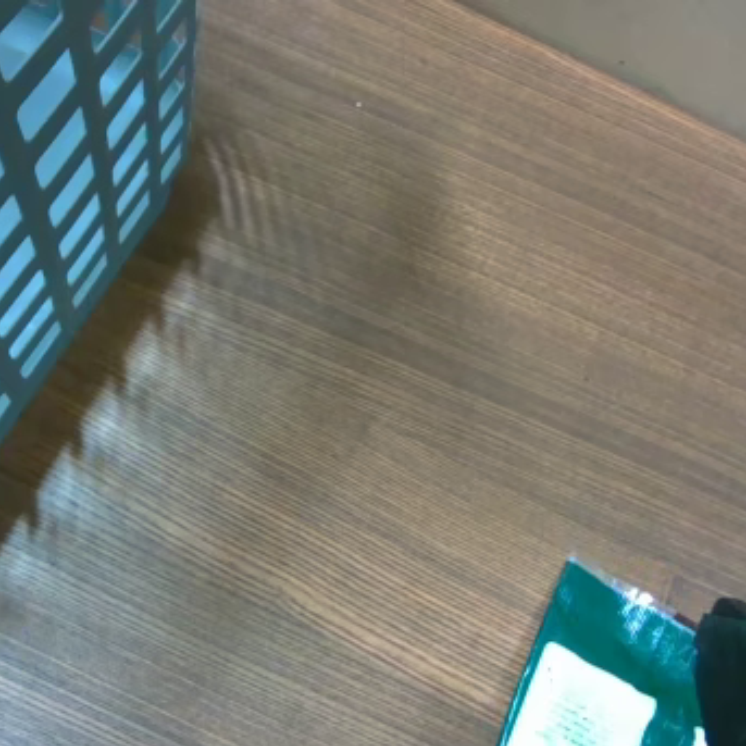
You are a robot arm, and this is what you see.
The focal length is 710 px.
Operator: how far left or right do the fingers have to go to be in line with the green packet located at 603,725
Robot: Right by 11.4 cm.
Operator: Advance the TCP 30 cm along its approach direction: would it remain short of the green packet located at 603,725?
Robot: No.
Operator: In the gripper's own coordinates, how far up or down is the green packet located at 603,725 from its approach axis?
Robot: Down by 18.8 cm.
